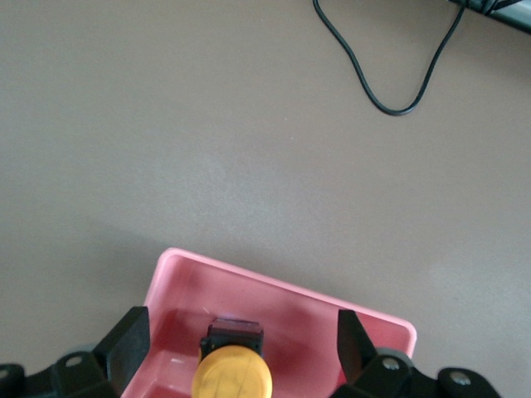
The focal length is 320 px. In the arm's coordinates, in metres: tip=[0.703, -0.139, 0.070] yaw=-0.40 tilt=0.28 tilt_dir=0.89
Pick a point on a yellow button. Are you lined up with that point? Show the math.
Yellow button: pixel (231, 382)
Where the gripper would land: (244, 296)
Error right in the image ≈ -0.008 m
Error up in the image ≈ -0.028 m
Image right, in the arm's axes = (cos(yaw), sin(yaw)) = (cos(-0.40), sin(-0.40)) = (0.921, -0.389)
Image up, in the arm's axes = (-sin(yaw), cos(yaw)) = (0.389, 0.921)
Move = error right · image right + error up · image up = -0.008 · (0.921, -0.389) + (-0.028) · (0.389, 0.921) = (-0.018, -0.023) m
Goal = tip + move = (0.703, -0.139) + (-0.018, -0.023) = (0.685, -0.162) m
Length of the move = √((-0.018)² + (-0.023)²) = 0.029 m
Lined up (within 0.02 m)? 0.029 ≥ 0.02, so no
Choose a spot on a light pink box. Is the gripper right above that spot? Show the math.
Light pink box: pixel (282, 303)
Where the gripper would land: (244, 296)
Error right in the image ≈ 0.028 m
Error up in the image ≈ -0.005 m
Image right, in the arm's axes = (cos(yaw), sin(yaw)) = (cos(-0.40), sin(-0.40)) = (0.921, -0.389)
Image up, in the arm's axes = (-sin(yaw), cos(yaw)) = (0.389, 0.921)
Move = error right · image right + error up · image up = 0.028 · (0.921, -0.389) + (-0.005) · (0.389, 0.921) = (0.024, -0.015) m
Goal = tip + move = (0.703, -0.139) + (0.024, -0.015) = (0.727, -0.154) m
Length of the move = √(0.024² + (-0.015)²) = 0.028 m
Lined up (within 0.02 m)? 0.028 ≥ 0.02, so no
